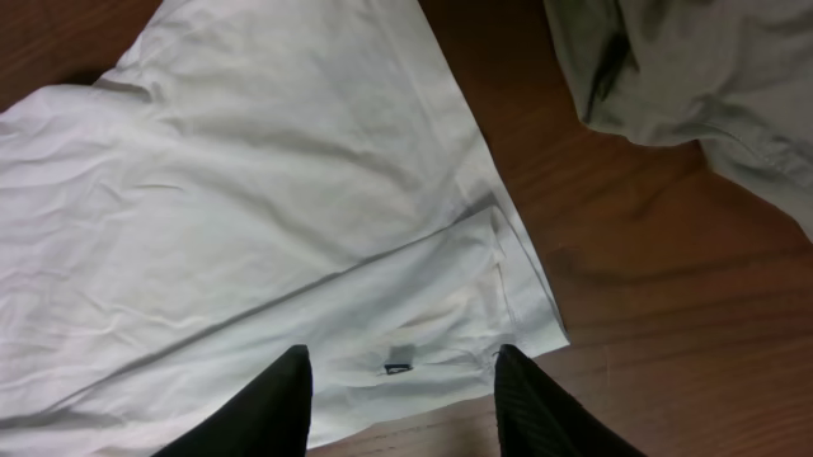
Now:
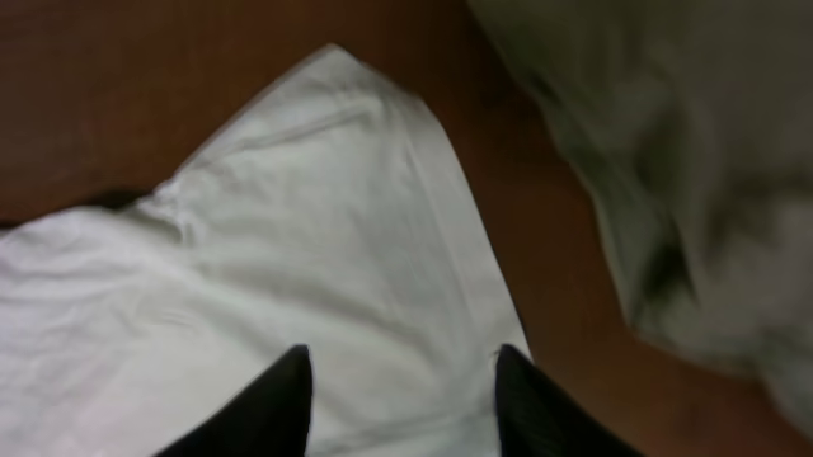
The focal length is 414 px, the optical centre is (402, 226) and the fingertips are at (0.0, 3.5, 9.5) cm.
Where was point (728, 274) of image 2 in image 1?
[667, 44]
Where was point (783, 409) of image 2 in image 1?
[716, 166]
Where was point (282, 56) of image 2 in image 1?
out of view
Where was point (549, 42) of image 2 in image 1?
out of view
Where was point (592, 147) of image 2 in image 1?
out of view
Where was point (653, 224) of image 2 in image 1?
[602, 16]
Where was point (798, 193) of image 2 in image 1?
out of view
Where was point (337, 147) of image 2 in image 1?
out of view
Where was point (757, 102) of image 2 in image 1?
out of view
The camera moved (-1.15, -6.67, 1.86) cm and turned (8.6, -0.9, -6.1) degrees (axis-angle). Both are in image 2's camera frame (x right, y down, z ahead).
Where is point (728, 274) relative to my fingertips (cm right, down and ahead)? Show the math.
In image 1: (667, 44)
Lens distortion: small
Corrected for the turn = (667, 44) rotated by (-8.6, 0.9, 6.1) degrees = (677, 140)
Parallax in y = 140 - 274 = -134 px
Pixels from centre = 140 - 226 = -86 px
Depth = (focal length * move down - pixels from centre * move ahead) / parallax = (414 * (-6.67) - (-86) * 1.86) / (-134) = (-2761.38 - (-159.96)) / (-134) = -2601.42 / (-134) = 19.4 cm
Right of the camera: about 15.5 cm
Down from the camera: about 2.3 cm
Offset = (right, down, depth) - fingertips = (15.5, 2.3, 19.4) - (0.0, 3.5, 9.5) = (15.5, -1.2, 9.9) cm
Between the fingers? no
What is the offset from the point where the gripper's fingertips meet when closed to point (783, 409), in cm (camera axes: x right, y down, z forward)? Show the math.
In image 1: (716, 166)
Lens distortion: small
Corrected for the turn = (716, 166) rotated by (-8.6, 0.9, 6.1) degrees = (726, 262)
Parallax in y = 262 - 409 = -147 px
Pixels from centre = 262 - 226 = 36 px
Depth = (focal length * move down - pixels from centre * move ahead) / parallax = (414 * (-6.67) - 36 * 1.86) / (-147) = (-2761.38 - 66.96) / (-147) = -2828.34 / (-147) = 19.2 cm
Right of the camera: about 17.8 cm
Down from the camera: about 8.6 cm
Offset = (right, down, depth) - fingertips = (17.8, 8.6, 19.2) - (0.0, 3.5, 9.5) = (17.8, 5.1, 9.7) cm
Between the fingers? no
